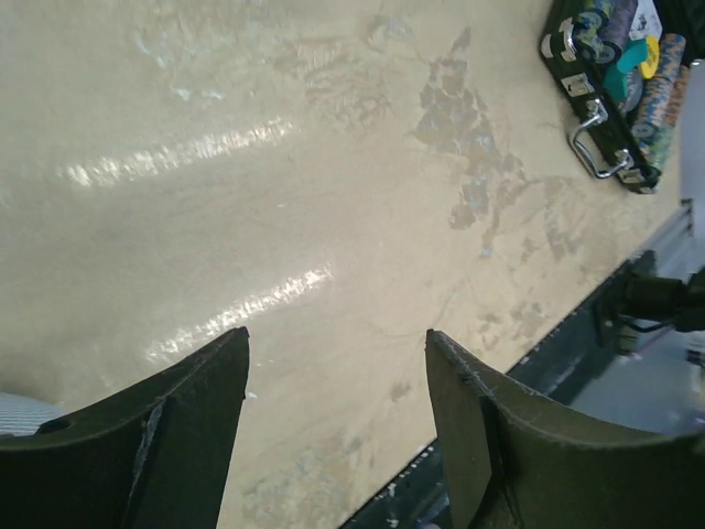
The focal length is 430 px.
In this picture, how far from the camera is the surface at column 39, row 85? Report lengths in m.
The camera is 0.195 m from the surface at column 39, row 85.
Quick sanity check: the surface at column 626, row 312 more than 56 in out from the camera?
Nope
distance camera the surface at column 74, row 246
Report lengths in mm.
About 209 mm from the camera.
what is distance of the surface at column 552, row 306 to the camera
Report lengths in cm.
It's roughly 50.9 cm from the lens.
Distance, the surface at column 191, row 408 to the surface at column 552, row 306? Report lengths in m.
approx 0.495 m
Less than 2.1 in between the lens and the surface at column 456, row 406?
Nope
